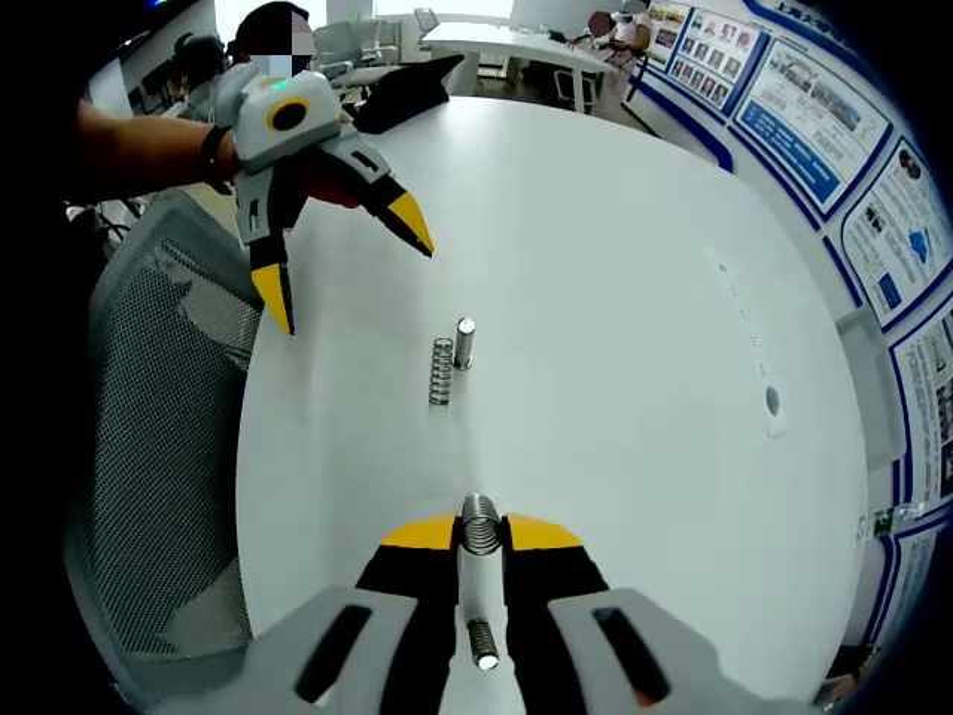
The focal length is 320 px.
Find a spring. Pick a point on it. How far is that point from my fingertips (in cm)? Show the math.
Where the fingertips would meet: at (491, 512), depth ≈ 12.5 cm
Spring: at (441, 358), depth ≈ 24.5 cm
Forward = object depth − fingertip depth = 24.5 − 12.5 = 12.0 cm
Right of the fingertips ≈ -3.6 cm
Down from the fingertips ≈ -7.0 cm
Straight-line distance = √(forward² + right² + down²) = √(12.0² + (-3.6)² + (-7.0)²) = 14.4 cm
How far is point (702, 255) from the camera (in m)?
0.361
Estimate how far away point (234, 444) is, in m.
0.220
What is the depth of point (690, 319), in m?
0.305
